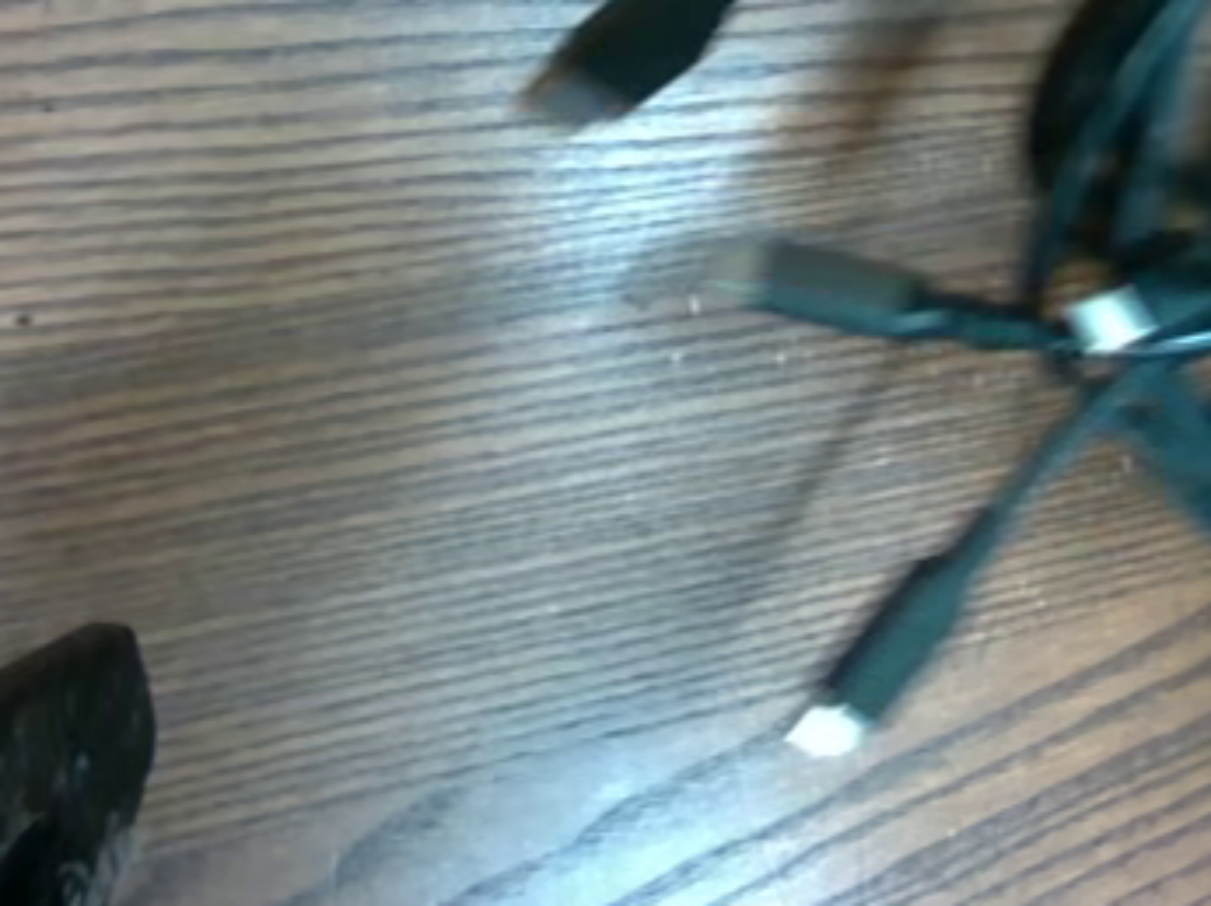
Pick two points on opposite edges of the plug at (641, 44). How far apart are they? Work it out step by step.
Actual size ≈ 1.9 cm
Endpoints: (607, 0), (671, 83)
Size in the image = sqrt((671 - 607)^2 + (83 - 0)^2) = 105 px
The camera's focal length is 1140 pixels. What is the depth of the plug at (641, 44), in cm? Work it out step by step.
Depth = focal length * actual size / size in the image = 1140 * 1.9 / 105 = 20.6 cm
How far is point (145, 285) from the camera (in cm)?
19.1
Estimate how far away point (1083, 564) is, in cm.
23.6
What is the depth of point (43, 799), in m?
0.08
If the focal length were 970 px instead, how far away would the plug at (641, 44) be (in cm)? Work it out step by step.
Depth = focal length * actual size / size in the image = 970 * 1.9 / 105 = 17.6 cm
